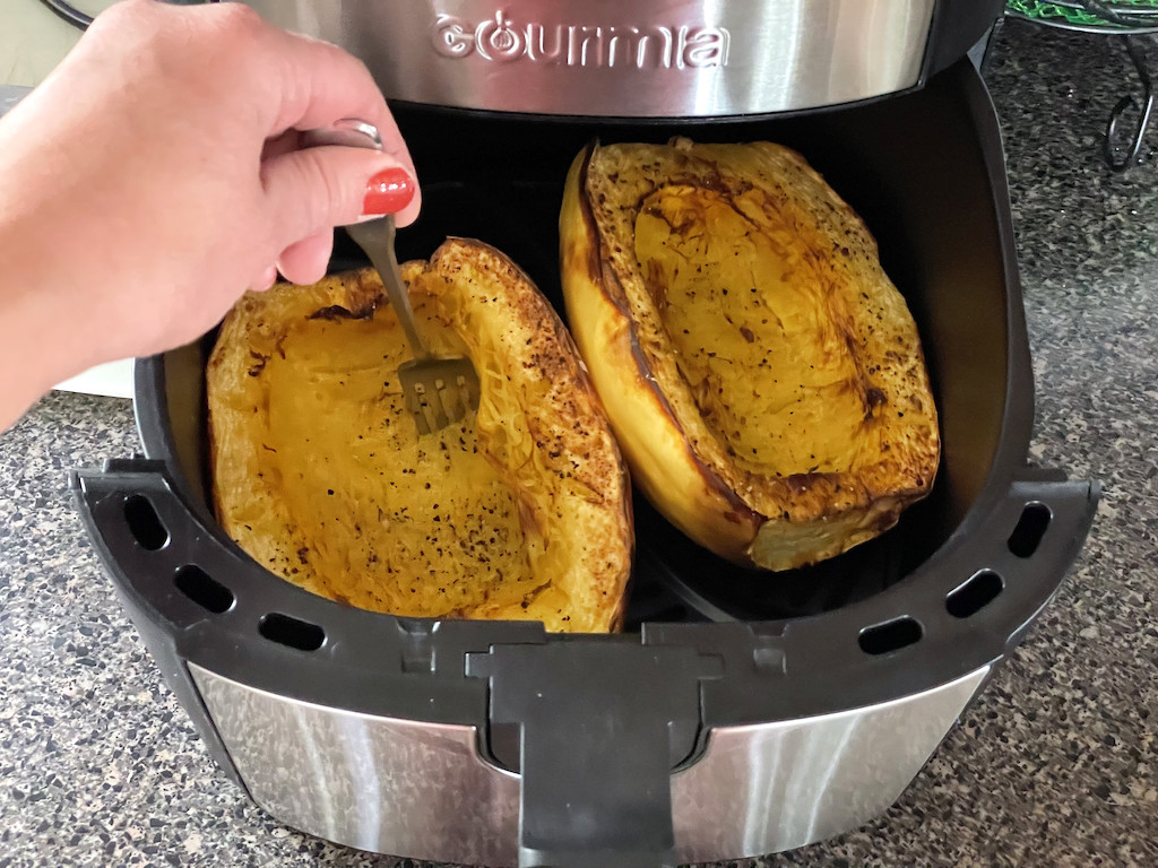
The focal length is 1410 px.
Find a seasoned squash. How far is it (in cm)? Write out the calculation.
Pixel: (746, 347)
Edge pixels: (625, 146), (862, 538)
Span in pixels = √((862 - 625)² + (538 - 146)²) = 458 px
True span ≈ 12.8 cm
Distance = focal length × true span / span in pixels = 1410 × 12.8 / 458 = 39.4 cm
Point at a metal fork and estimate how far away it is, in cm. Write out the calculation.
Pixel: (428, 370)
Edge pixels: (337, 122), (448, 423)
Span in pixels = √((448 - 337)² + (423 - 122)²) = 321 px
True span ≈ 8.8 cm
Distance = focal length × true span / span in pixels = 1410 × 8.8 / 321 = 38.7 cm
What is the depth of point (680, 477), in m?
0.35
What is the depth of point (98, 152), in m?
0.26
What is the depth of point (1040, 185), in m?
0.47
